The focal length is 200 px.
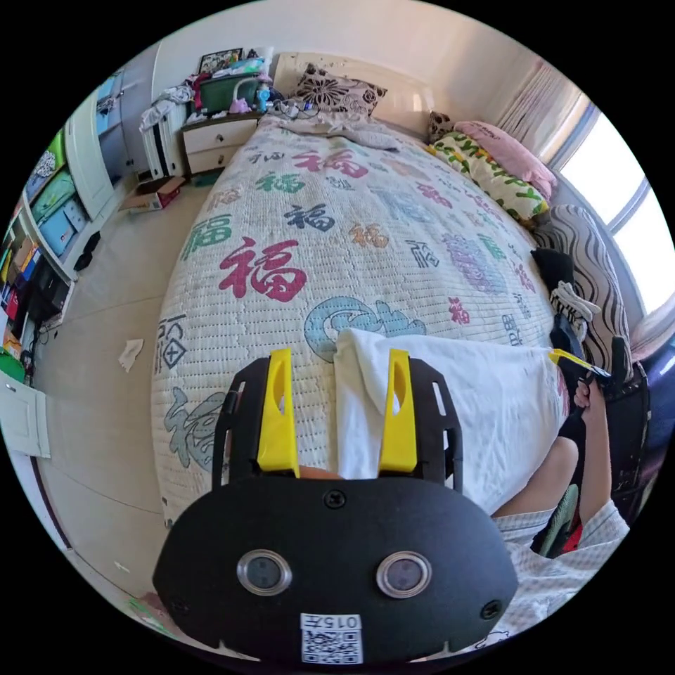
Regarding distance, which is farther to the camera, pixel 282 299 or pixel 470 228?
pixel 470 228

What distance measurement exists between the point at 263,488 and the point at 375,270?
0.299 m

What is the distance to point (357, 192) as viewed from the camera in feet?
1.216

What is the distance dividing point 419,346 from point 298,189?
40.0 cm

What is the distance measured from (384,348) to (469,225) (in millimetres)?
555

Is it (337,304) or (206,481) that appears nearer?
(206,481)

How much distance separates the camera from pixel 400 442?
6.7cm

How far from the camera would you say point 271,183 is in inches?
13.34

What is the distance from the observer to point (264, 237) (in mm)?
272

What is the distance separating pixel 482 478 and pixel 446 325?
0.233m

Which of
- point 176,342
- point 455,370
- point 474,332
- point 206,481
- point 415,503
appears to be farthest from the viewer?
point 474,332

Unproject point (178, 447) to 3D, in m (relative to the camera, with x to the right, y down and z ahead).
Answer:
(-0.165, 0.105, 0.142)

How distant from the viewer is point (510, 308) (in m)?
0.353

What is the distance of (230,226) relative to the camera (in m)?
0.271

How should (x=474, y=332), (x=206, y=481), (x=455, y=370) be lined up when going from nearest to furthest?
1. (x=206, y=481)
2. (x=455, y=370)
3. (x=474, y=332)

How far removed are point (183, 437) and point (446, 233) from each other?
1.964 feet

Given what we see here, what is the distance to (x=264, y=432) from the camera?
7.0 centimetres

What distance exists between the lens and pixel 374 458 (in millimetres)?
179

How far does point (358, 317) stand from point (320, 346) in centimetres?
6.8

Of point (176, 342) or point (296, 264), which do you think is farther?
point (296, 264)

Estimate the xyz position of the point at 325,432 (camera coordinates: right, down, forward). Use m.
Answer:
(-0.015, 0.089, 0.188)

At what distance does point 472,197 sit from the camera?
24.46 inches

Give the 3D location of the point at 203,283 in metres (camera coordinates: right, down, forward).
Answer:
(-0.185, -0.083, 0.220)
